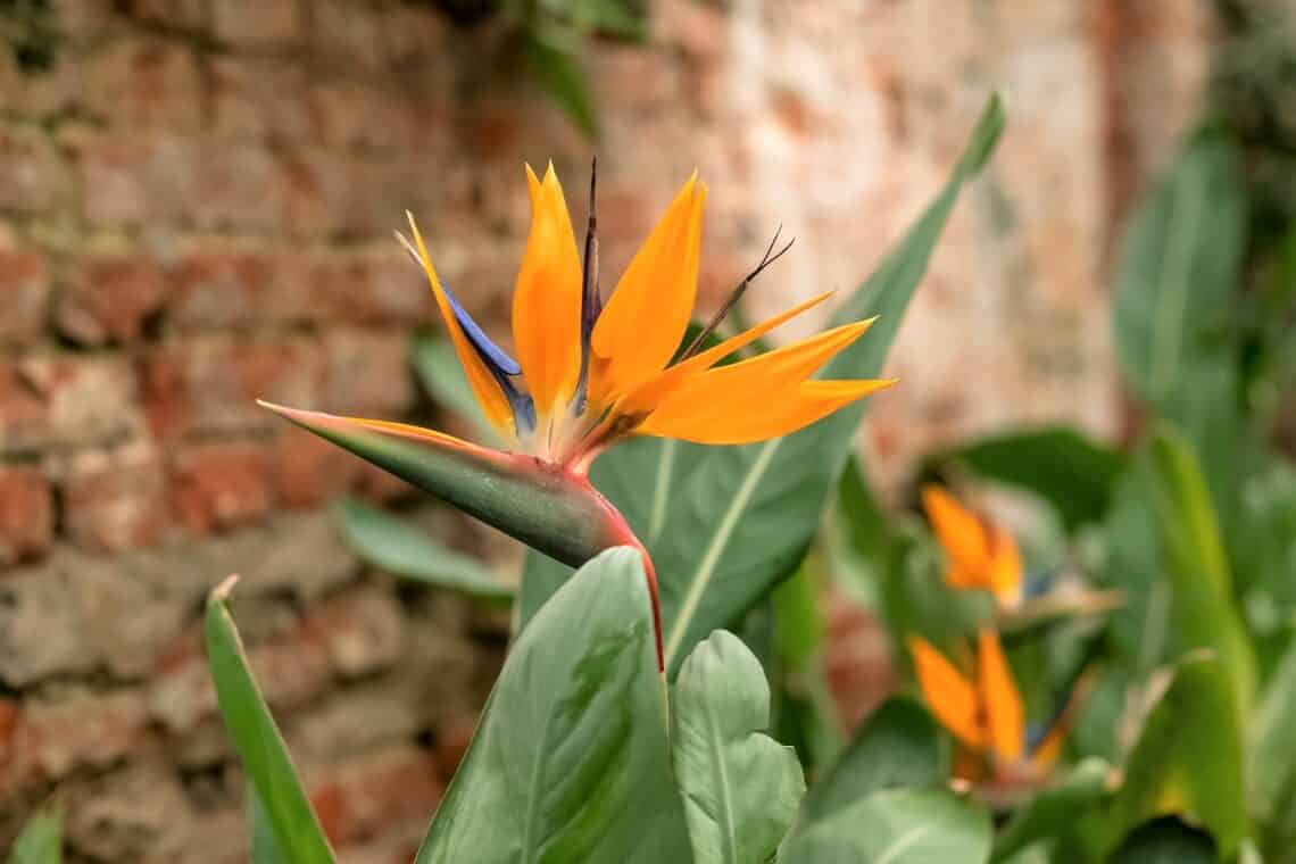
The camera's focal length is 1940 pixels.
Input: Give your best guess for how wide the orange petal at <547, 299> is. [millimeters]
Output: 24 millimetres
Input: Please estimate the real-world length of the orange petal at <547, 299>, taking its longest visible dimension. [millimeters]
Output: 93 millimetres
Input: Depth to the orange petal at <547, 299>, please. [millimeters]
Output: 722 millimetres
